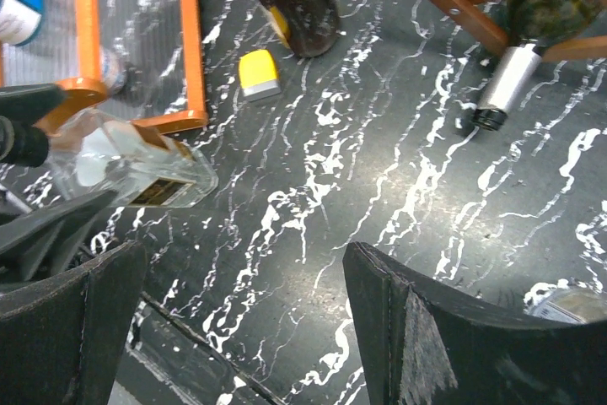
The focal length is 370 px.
Out of the wine bottle at [304, 20] and the small yellow block, which is closer in?
The wine bottle.
How wide does the hand have to open to take the small yellow block?
4.4 cm.
How far away does the black cap at [491, 117] sit from the point where this was shot?
33.0 cm.
